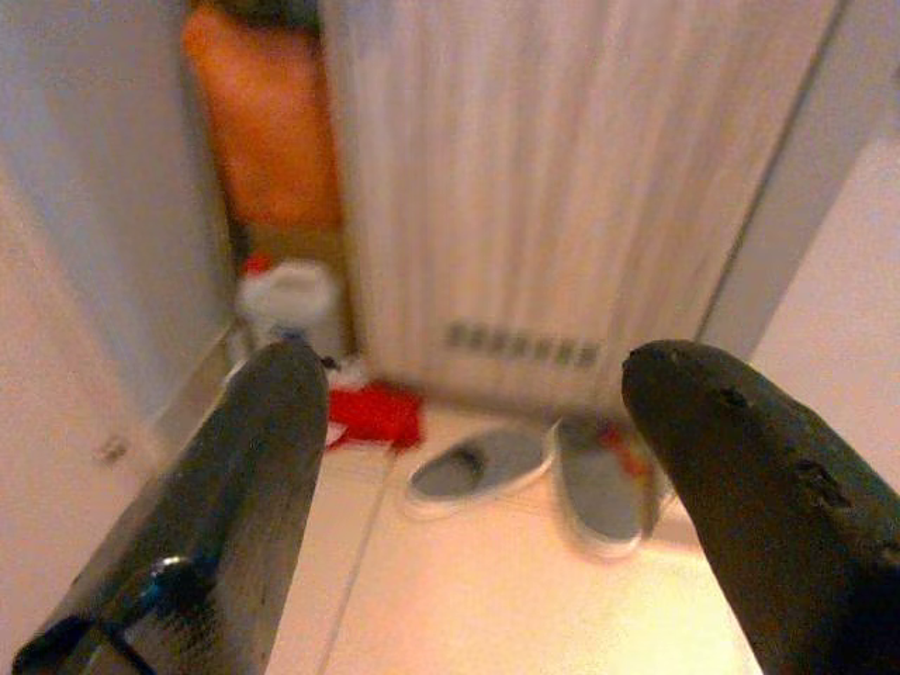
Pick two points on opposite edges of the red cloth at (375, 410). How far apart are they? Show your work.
Actual span ≈ 10.3 cm
Edge pixels: (375, 383), (375, 440)
Apparent span = 440 - 383 = 57 px
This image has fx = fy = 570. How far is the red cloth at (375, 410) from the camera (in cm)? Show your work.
Depth = focal length × actual span / apparent span = 570 × 10.3 / 57 = 103.0 cm
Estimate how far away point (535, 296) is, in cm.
80.4
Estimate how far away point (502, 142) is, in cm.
67.5
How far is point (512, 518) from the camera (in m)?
0.87
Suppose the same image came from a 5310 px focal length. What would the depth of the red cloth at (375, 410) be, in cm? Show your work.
Depth = focal length × actual span / apparent span = 5310 × 10.3 / 57 = 959.5 cm
